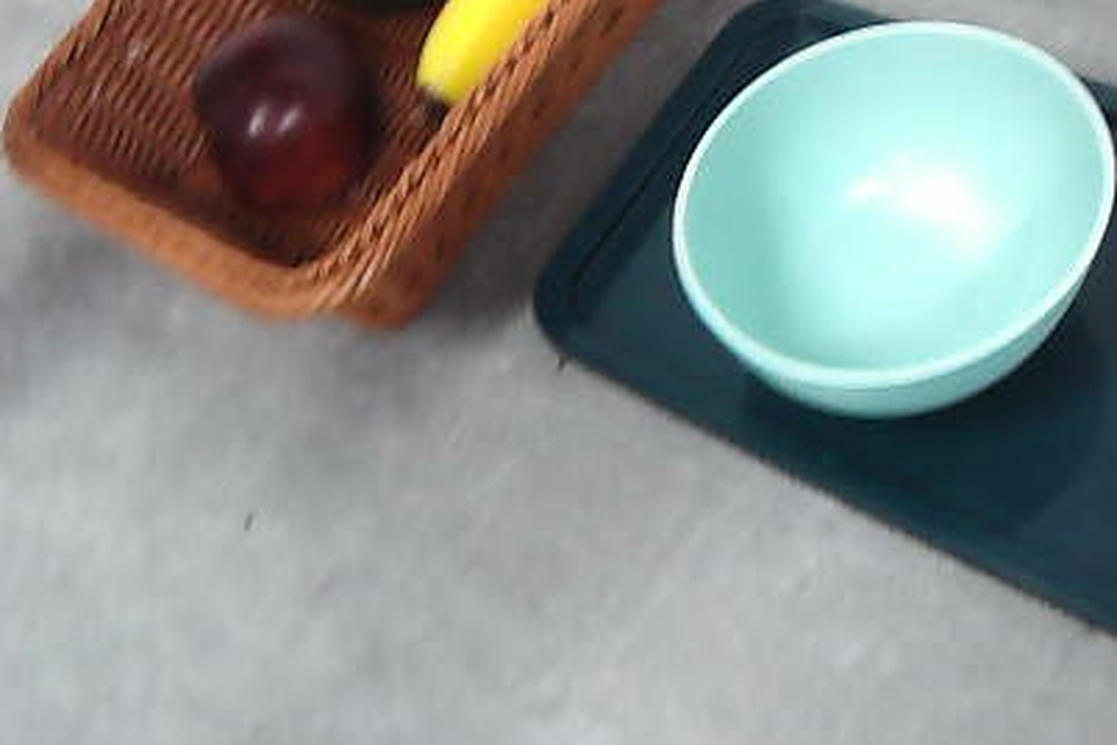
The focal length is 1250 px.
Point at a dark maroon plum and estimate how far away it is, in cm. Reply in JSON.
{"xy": [282, 87], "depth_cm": 43.9}
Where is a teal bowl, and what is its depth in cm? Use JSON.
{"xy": [893, 212], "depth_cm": 40.1}
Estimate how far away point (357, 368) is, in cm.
45.5
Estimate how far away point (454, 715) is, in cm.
38.5
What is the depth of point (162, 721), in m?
0.415
